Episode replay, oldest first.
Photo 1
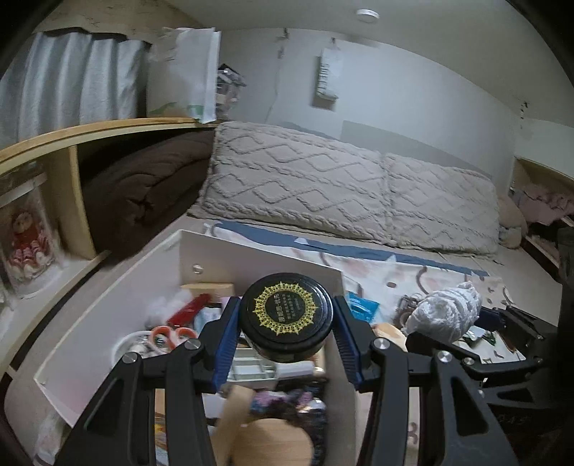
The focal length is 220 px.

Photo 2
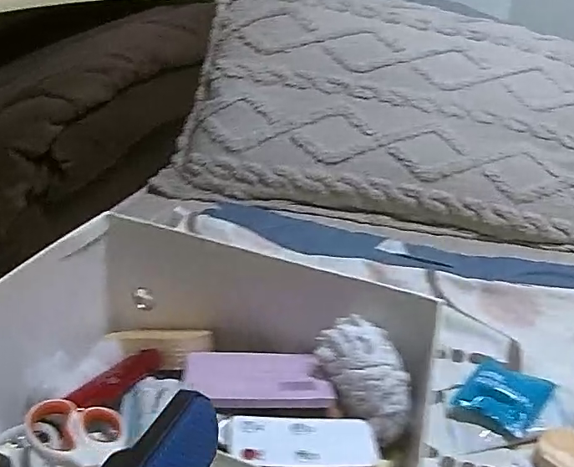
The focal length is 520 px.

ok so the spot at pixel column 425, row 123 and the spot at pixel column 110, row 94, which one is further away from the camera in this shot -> the spot at pixel column 425, row 123
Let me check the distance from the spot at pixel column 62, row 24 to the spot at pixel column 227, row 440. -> ~64.7 centimeters
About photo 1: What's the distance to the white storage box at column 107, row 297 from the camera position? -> ~17.1 centimeters
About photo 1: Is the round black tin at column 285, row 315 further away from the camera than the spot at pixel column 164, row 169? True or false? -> false
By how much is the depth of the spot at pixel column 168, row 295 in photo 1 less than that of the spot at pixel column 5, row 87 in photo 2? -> 18.4 centimeters
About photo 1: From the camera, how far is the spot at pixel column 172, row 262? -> ~31.0 centimeters
